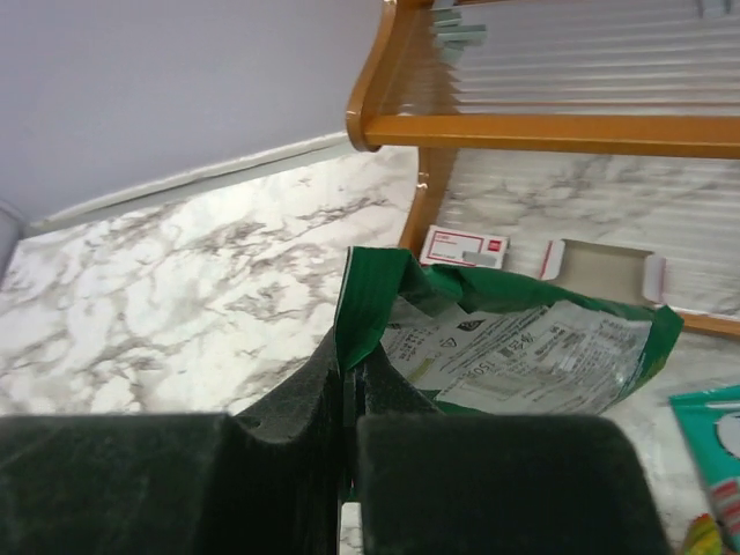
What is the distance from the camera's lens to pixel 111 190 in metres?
0.641

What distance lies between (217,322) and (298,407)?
0.419 metres

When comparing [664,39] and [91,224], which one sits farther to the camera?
[91,224]

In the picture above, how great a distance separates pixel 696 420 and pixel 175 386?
1.446ft

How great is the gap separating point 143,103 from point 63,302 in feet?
0.907

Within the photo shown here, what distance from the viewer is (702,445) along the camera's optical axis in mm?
280

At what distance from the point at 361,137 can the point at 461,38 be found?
98mm

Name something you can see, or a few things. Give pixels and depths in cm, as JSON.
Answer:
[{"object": "teal packet", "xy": [717, 439], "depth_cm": 27.4}]

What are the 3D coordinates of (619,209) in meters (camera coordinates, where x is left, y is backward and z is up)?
(-0.205, -0.374, 0.058)

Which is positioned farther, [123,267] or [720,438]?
[123,267]

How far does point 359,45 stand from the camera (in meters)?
0.435

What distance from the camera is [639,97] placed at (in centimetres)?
24.3

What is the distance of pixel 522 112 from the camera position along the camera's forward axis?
0.261m

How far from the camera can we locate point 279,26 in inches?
16.46

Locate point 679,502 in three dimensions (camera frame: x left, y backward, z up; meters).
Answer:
(-0.193, -0.283, -0.140)

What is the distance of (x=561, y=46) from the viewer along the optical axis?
27.4 centimetres

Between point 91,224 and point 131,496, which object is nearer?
point 131,496

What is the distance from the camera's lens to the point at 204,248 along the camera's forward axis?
20.78 inches
